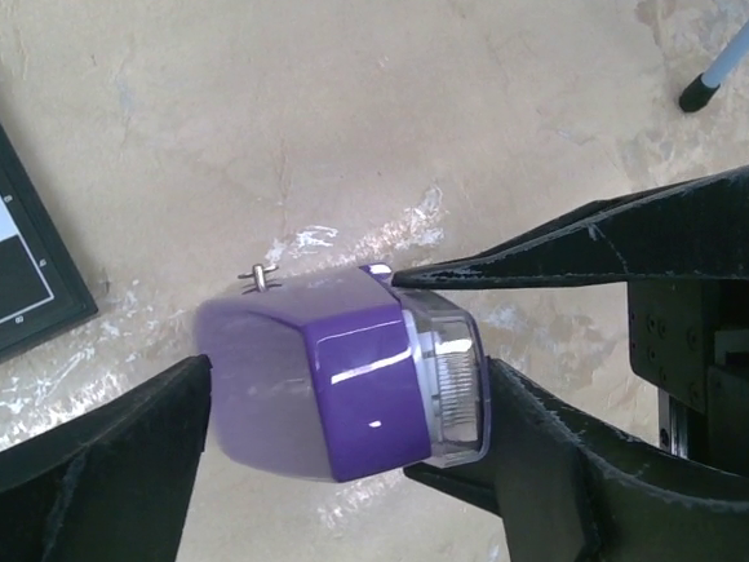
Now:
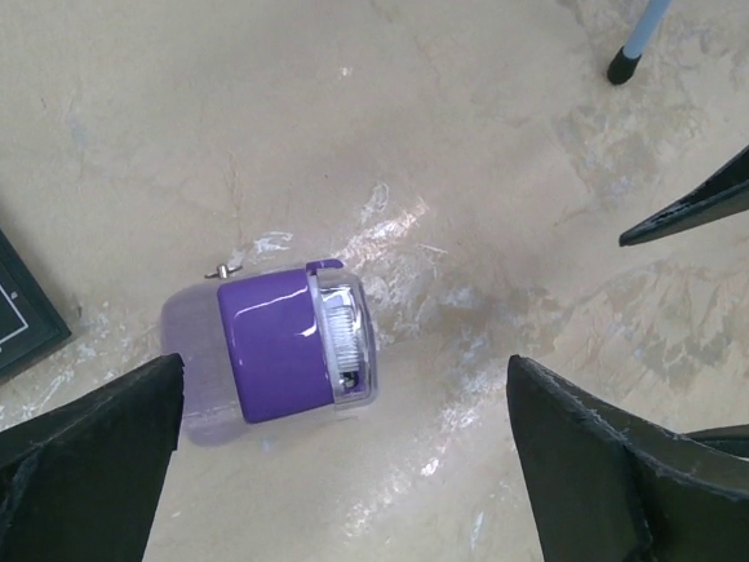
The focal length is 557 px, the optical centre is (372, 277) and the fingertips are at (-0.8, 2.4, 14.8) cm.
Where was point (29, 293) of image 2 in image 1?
[58, 263]
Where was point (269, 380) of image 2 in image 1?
[360, 428]
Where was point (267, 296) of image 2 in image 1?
[351, 327]
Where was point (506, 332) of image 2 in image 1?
[545, 359]
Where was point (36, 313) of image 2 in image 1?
[64, 284]
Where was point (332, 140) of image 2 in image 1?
[389, 135]
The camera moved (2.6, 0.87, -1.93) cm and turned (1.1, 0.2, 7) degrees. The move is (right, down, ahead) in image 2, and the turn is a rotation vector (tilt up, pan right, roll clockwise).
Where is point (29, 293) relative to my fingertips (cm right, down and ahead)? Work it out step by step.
In image 1: (58, 263)
Lens distortion: small
Corrected for the turn = (58, 263) rotated by (-1.1, -0.2, -7) degrees = (57, 312)
Disparity in x = 57 - 29 = 28 px
Pixels from centre = 57 - 372 = -315 px
Depth = (focal length * move right - pixels from centre * move ahead) / disparity = (557 * 2.6 - (-315) * (-1.93)) / 28 = (1448.2 - 607.95) / 28 = 840.25 / 28 = 30.0 cm
Right of the camera ~ -18.7 cm
Down from the camera ~ 0.9 cm
Offset = (right, down, depth) - fingertips = (-18.7, 0.9, 30.0) - (-0.8, 2.4, 14.8) = (-17.9, -1.5, 15.2) cm
Between the fingers? no
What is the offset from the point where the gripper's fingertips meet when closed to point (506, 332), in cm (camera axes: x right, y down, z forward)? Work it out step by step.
In image 1: (545, 359)
Lens distortion: small
Corrected for the turn = (545, 359) rotated by (-1.1, -0.2, -7) degrees = (553, 348)
Disparity in x = 553 - 506 = 47 px
Pixels from centre = 553 - 372 = 181 px
Depth = (focal length * move right - pixels from centre * move ahead) / disparity = (557 * 2.6 - 181 * (-1.93)) / 47 = (1448.2 - (-349.33)) / 47 = 1797.53 / 47 = 38.2 cm
Right of the camera = (x - centre x) * depth / focal length = (506 - 372) * 38.2 / 557 = 9.2 cm
Down from the camera = (y - centre y) * depth / focal length = (332 - 277) * 38.2 / 557 = 3.8 cm
Offset = (right, down, depth) - fingertips = (9.2, 3.8, 38.2) - (-0.8, 2.4, 14.8) = (10.0, 1.4, 23.4) cm
Between the fingers? no
